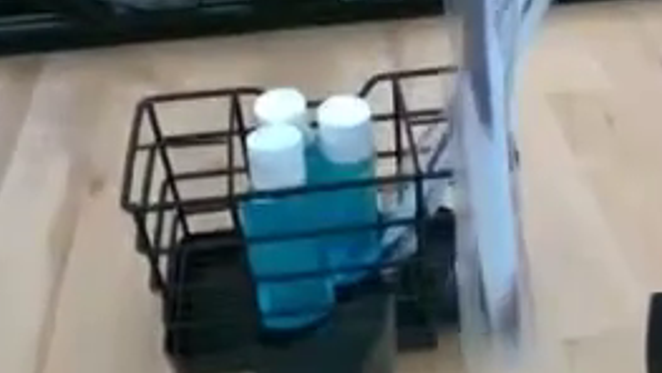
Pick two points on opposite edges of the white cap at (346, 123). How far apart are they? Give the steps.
Actual size ≈ 2.8 cm
Edge pixels: (346, 97), (346, 162)
Apparent size = 162 - 97 = 65 px
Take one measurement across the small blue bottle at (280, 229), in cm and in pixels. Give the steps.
Actual size ≈ 3.0 cm
Edge pixels: (246, 237), (320, 222)
Apparent size = √((320 - 246)² + (237 - 222)²) = 76 px
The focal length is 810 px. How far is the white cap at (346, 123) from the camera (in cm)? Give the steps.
Depth = focal length × actual size / apparent size = 810 × 2.8 / 65 = 34.9 cm
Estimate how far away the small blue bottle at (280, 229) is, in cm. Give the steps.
Depth = focal length × actual size / apparent size = 810 × 3.0 / 76 = 32.0 cm
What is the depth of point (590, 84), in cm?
53.5
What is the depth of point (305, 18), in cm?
58.5
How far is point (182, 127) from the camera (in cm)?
49.7
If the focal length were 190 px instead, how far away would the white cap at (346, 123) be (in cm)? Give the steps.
Depth = focal length × actual size / apparent size = 190 × 2.8 / 65 = 8.2 cm
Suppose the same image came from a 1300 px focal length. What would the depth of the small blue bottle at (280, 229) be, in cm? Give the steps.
Depth = focal length × actual size / apparent size = 1300 × 3.0 / 76 = 51.3 cm
